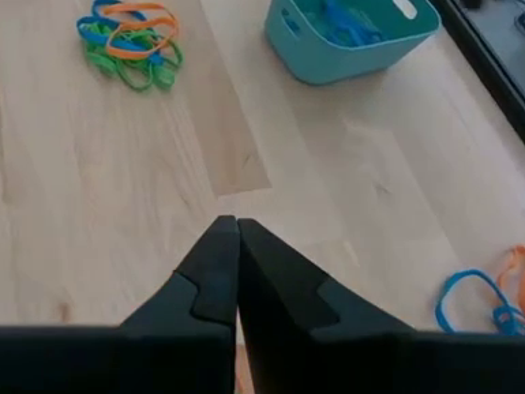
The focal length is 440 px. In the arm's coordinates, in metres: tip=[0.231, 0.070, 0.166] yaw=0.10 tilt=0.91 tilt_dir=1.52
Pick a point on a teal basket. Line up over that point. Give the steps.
Teal basket: pixel (322, 62)
Spot straight below the gripper: (157, 343)
Gap right in the picture ≈ 0.126 m
Gap up in the picture ≈ 0.220 m
Picture right, in the arm's axes = (cos(yaw), sin(yaw)) = (cos(0.10), sin(0.10)) = (0.995, 0.100)
Picture up, in the arm's axes = (-sin(yaw), cos(yaw)) = (-0.100, 0.995)
Move = gap right × picture right + gap up × picture up = 0.126 × (0.995, 0.100) + 0.220 × (-0.100, 0.995) = (0.103, 0.232) m
New position = tip + move = (0.231, 0.070) + (0.103, 0.232) = (0.334, 0.302) m
Length of the move = √(0.103² + 0.232²) = 0.254 m
Lined up before moving (within 0.02 m)? 0.254 ≥ 0.02, so no
